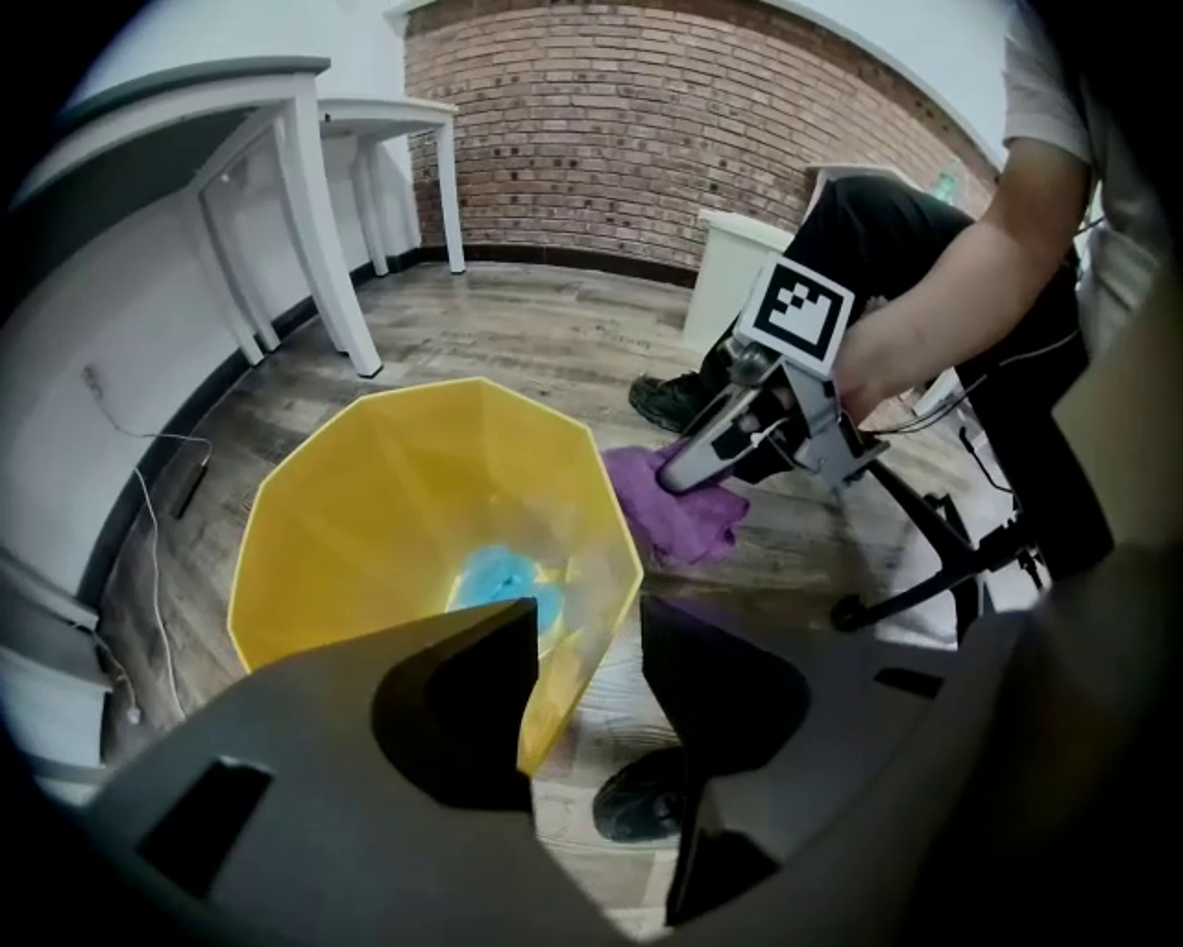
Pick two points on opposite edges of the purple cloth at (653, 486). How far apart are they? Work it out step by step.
True size ≈ 12.9 cm
Edges: (612, 450), (728, 552)
Size in the image = √((728 − 612)² + (552 − 450)²) = 154 px
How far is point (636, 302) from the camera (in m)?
1.02
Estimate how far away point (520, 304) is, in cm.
91.6
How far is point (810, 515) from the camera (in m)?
0.49
